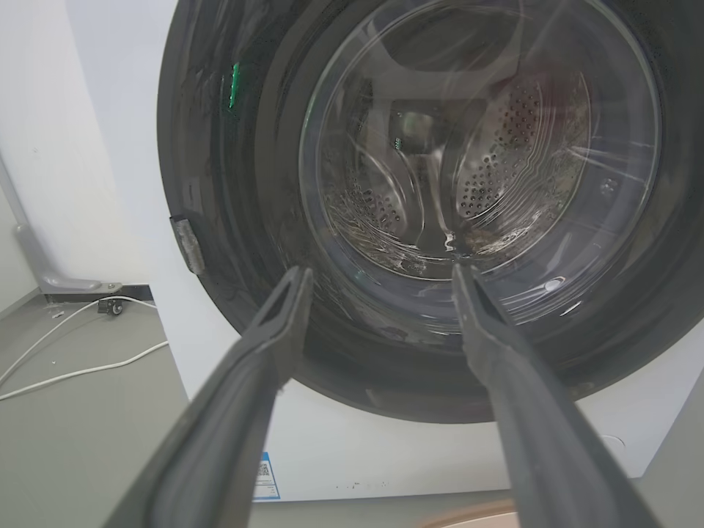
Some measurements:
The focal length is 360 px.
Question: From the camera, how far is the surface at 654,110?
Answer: 25.2 centimeters.

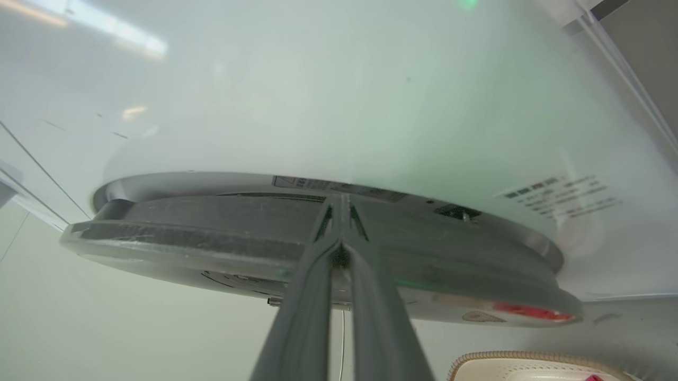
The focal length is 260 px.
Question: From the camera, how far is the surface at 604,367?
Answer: 30.4 centimeters.

